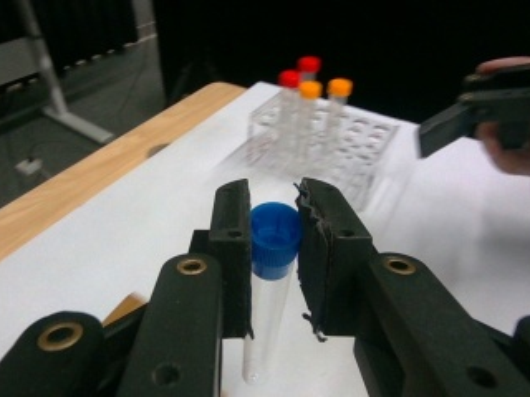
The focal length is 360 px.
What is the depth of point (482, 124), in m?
0.256
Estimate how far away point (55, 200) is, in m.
0.439
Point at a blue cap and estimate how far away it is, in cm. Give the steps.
Location: (275, 220)
Edge pixels: (275, 202), (275, 278)
Apparent span = 278 - 202 = 76 px
Physical span: about 2.1 cm
Depth = focal length * physical span / apparent span = 360 * 2.1 / 76 = 9.9 cm
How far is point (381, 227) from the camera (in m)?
0.386
